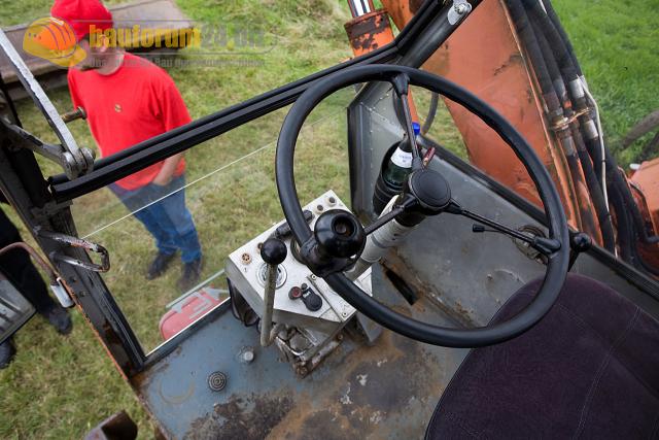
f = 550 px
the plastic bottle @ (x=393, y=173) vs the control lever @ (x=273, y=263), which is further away the plastic bottle
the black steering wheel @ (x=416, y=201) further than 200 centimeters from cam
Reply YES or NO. NO
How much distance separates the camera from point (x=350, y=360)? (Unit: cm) 119 centimeters
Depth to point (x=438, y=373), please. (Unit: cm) 119 centimeters
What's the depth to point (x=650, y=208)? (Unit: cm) 117 centimeters
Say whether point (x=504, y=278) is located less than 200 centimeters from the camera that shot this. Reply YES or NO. YES
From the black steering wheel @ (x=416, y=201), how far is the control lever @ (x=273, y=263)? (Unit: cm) 22 centimeters
